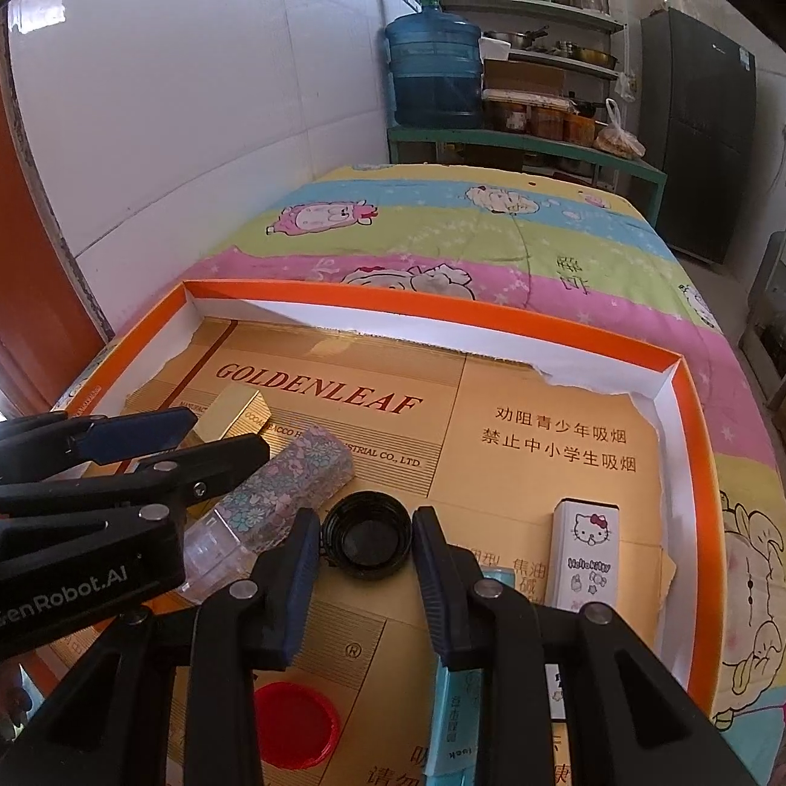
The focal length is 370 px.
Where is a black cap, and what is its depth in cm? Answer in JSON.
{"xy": [366, 534], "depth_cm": 12.5}
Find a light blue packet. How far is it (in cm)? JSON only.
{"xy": [454, 726], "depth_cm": 7.8}
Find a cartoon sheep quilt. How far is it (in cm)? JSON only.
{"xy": [493, 241], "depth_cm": 27.9}
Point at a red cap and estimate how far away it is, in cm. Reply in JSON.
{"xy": [295, 734], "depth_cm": 8.5}
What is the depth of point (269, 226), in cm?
34.7
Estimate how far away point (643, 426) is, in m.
0.14
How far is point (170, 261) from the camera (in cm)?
30.6
